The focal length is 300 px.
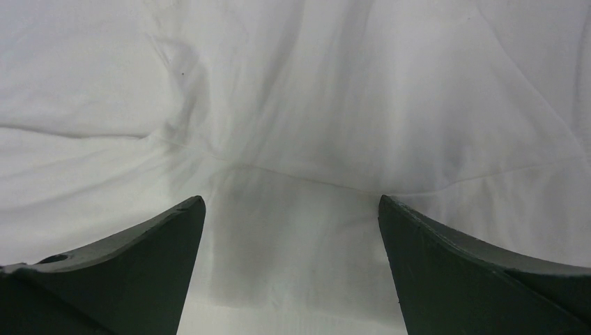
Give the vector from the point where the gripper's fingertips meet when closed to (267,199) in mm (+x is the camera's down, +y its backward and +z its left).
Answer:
(-1, -13, 13)

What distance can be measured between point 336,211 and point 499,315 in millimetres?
96

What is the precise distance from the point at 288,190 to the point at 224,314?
8.0 centimetres

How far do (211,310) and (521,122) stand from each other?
18.8 cm

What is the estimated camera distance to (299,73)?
157mm

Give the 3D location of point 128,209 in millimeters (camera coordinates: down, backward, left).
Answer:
(24, -177, 98)

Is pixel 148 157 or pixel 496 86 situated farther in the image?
pixel 148 157

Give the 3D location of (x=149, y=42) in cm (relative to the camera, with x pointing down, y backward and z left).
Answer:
(-7.2, -17.0, 8.2)

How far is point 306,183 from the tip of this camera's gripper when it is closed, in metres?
0.015

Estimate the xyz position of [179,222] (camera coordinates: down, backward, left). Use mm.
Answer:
(21, -117, 45)

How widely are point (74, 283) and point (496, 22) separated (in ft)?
0.610

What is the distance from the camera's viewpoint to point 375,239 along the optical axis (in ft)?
0.505

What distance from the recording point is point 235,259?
16.7 cm

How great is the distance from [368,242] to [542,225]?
0.267 feet

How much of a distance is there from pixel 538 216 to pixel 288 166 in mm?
123

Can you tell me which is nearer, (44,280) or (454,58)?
(44,280)

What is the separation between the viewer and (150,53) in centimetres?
17.0

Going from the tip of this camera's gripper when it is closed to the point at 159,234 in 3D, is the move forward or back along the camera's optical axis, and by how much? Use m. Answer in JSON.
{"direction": "back", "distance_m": 0.050}

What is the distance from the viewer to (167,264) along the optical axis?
0.106 meters

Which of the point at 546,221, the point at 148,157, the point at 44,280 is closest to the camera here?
the point at 44,280

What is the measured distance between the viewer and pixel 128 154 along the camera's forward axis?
0.175m

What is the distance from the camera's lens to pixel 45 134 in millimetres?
184

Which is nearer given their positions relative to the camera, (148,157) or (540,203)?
(540,203)

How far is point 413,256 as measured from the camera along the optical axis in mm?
107

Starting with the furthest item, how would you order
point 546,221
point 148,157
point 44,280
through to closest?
point 148,157 → point 546,221 → point 44,280

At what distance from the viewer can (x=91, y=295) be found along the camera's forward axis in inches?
2.64

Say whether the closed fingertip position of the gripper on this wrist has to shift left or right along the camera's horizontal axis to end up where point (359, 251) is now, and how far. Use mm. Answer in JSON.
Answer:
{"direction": "right", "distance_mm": 35}
